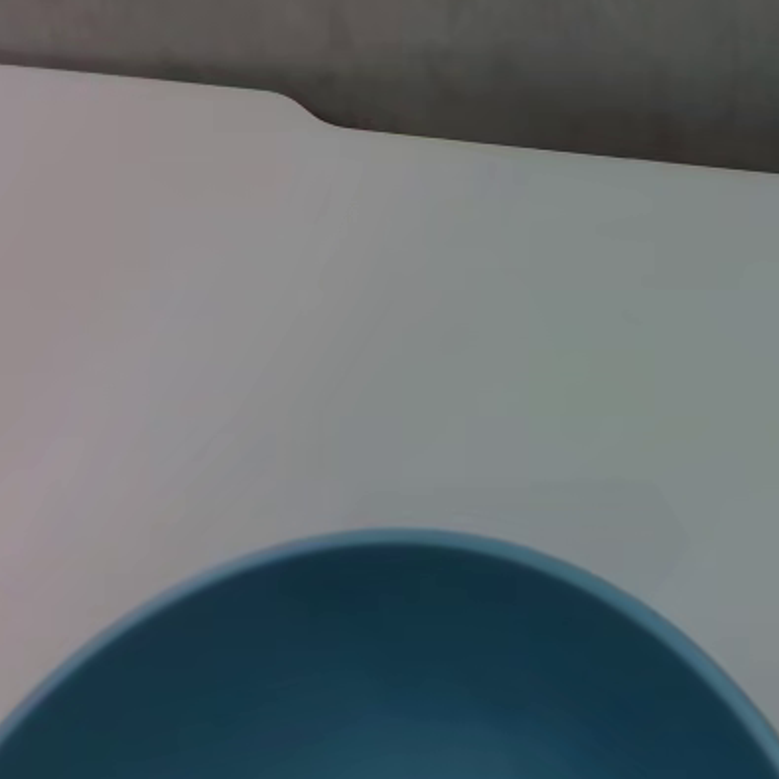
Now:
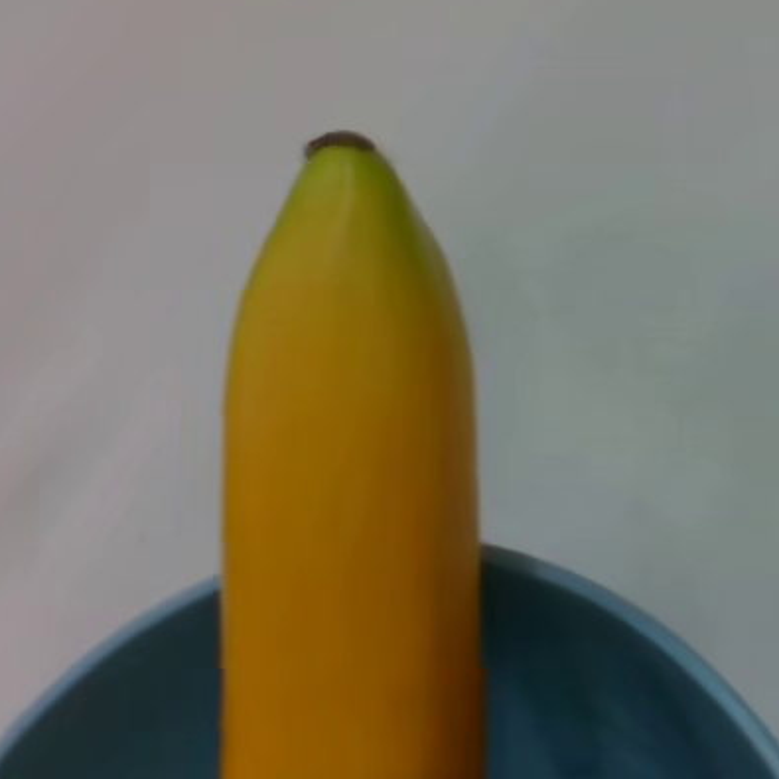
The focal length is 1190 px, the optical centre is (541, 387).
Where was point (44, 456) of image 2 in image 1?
out of view
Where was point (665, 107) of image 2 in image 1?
[456, 328]
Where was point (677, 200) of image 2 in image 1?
[458, 402]
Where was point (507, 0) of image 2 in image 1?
[335, 227]
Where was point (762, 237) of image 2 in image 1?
[523, 439]
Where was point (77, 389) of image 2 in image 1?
out of view
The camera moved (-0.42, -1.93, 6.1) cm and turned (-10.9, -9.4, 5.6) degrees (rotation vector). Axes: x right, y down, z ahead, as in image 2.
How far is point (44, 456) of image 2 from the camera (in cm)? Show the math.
Same point in image 1: out of view, so can't triangulate
Depth ≈ 34.2 cm
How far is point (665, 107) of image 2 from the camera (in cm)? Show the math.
Same point in image 1: (456, 328)
Lens distortion: small
Corrected for the turn = (456, 328) rotated by (10.9, 9.4, -5.6) degrees = (635, 95)
Disparity in x = 635 - 665 = -30 px
Pixels from centre = 635 - 541 = 94 px
Depth = (focal length * move right - pixels from centre * move ahead) / disparity = (1190 * (-0.42) - 94 * 6.1) / (-30) = (-499.8 - 573.4) / (-30) = -1073.2 / (-30) = 35.8 cm
